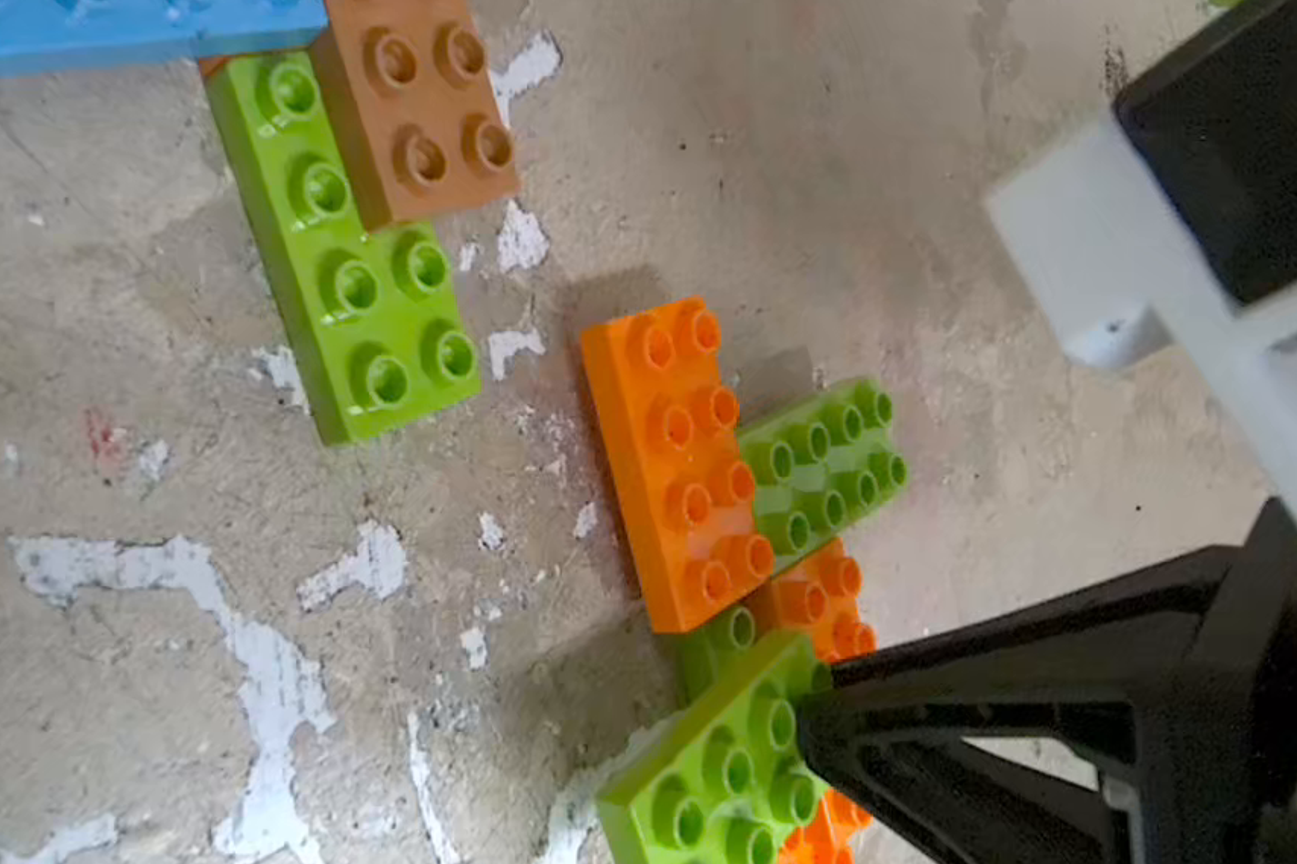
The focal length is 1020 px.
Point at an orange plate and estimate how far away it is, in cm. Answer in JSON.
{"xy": [667, 410], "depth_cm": 21.2}
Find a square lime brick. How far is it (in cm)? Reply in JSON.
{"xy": [363, 290], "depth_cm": 17.9}
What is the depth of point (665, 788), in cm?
18.8
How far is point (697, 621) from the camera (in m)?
0.22
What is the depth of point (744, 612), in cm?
23.4
